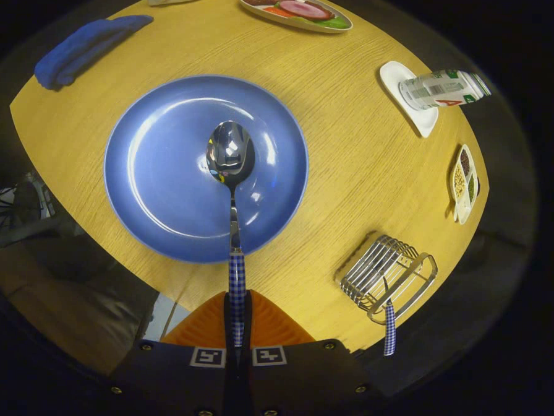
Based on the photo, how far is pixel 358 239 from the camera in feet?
0.83

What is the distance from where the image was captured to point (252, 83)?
16.3cm

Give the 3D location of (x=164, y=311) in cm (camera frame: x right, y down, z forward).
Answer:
(-65.1, 72.5, 93.2)

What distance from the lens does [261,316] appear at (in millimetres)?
99

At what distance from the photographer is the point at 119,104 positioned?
0.16m

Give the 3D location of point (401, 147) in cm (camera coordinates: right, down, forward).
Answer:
(18.9, -10.2, 24.8)

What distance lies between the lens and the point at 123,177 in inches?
6.26

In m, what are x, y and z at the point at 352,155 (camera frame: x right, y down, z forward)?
(0.094, -0.073, 0.230)

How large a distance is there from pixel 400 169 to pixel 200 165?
0.27 meters

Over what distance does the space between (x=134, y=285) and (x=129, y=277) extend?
0.02 meters

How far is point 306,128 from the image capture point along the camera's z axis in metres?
0.21

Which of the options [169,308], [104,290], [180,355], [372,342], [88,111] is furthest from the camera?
[169,308]

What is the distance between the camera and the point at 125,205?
0.524 feet

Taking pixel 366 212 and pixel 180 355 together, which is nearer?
pixel 180 355

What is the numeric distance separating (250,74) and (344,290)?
32.4 cm

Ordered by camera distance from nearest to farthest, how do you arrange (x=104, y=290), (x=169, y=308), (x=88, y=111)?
1. (x=88, y=111)
2. (x=104, y=290)
3. (x=169, y=308)

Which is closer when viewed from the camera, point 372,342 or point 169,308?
point 372,342

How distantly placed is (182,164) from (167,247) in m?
0.10

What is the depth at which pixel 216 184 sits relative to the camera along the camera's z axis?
19.6 centimetres

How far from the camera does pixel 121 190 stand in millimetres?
157

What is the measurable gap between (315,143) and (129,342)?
0.45 metres

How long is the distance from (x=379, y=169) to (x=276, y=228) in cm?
16.9

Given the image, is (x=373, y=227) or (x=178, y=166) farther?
(x=373, y=227)
